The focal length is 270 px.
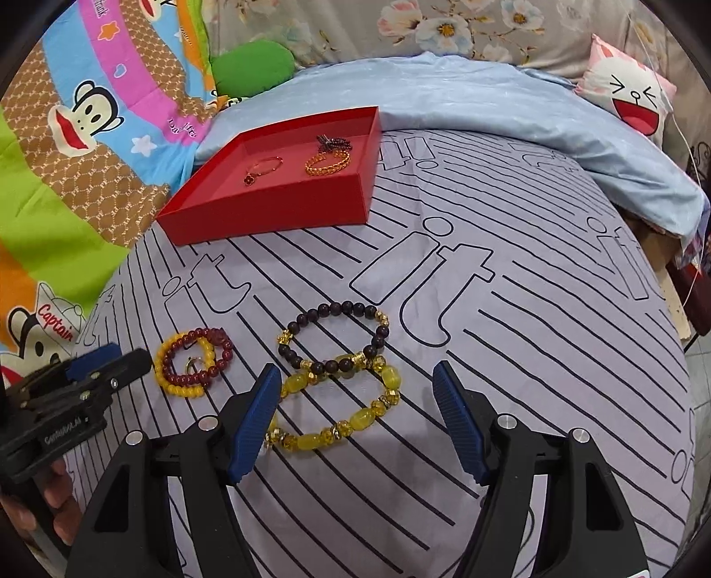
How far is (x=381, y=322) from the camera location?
0.550 ft

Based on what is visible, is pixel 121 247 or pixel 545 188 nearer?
pixel 545 188

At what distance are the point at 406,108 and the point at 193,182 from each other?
1.083 ft

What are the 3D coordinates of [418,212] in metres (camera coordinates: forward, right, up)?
(0.234, 0.055, 0.078)

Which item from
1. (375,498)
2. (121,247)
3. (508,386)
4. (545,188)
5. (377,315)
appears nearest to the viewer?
(375,498)

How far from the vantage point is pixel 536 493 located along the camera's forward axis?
0.307 ft

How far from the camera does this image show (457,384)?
96 millimetres

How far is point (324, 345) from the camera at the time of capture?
0.173 metres

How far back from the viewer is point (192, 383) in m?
0.165

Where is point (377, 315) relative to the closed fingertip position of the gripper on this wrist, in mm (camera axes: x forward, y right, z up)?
(44, 12, 27)

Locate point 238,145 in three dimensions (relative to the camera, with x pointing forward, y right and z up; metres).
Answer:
(0.381, -0.199, 0.259)

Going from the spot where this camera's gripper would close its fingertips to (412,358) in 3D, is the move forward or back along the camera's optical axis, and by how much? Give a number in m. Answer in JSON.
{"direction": "forward", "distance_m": 0.028}

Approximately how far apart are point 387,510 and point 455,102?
52.4 centimetres

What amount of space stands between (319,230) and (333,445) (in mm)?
176

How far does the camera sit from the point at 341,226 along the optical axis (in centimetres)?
23.7

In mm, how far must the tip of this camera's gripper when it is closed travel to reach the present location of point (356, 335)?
45

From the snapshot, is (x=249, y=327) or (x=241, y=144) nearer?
(x=249, y=327)

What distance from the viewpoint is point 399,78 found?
0.525 meters

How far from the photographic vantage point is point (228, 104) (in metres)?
0.707

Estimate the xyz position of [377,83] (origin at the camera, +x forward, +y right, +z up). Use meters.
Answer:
(0.504, 0.048, 0.509)

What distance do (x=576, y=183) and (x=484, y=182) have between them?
142mm

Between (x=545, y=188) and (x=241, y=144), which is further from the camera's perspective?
(x=241, y=144)

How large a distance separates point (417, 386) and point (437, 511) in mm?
72

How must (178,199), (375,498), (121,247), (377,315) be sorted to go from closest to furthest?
(375,498), (377,315), (178,199), (121,247)

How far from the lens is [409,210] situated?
0.778 ft

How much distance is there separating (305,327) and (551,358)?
16.2cm

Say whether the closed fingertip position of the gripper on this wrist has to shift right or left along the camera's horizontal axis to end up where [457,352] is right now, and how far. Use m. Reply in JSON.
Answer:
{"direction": "right", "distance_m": 0.058}
